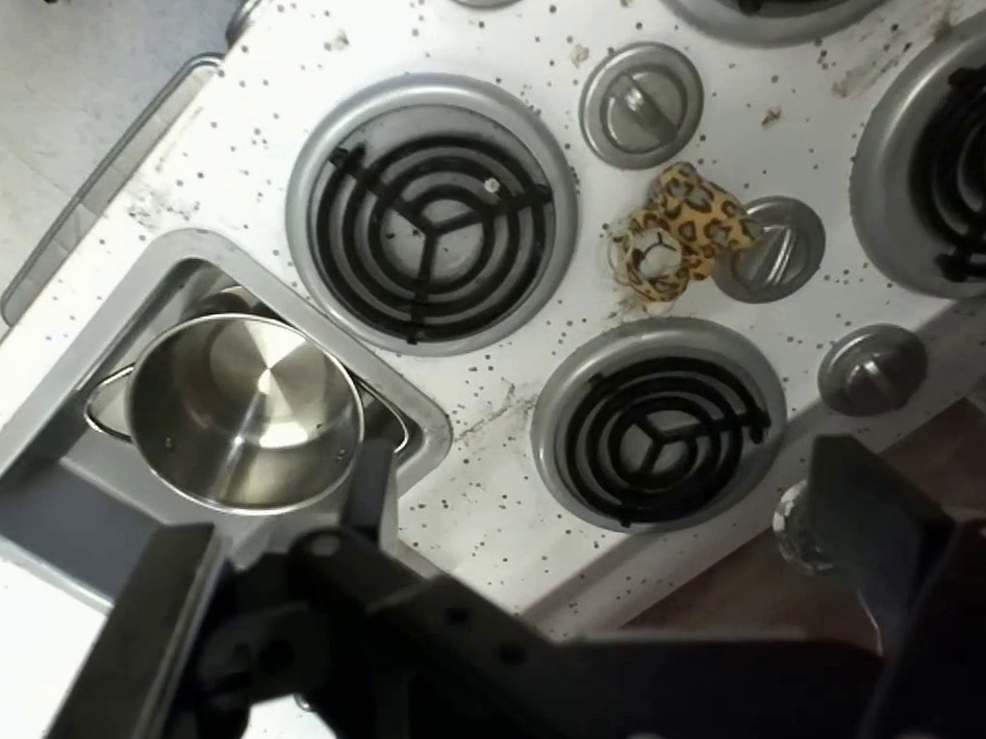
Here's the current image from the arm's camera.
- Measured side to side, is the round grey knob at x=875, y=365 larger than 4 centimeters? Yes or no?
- yes
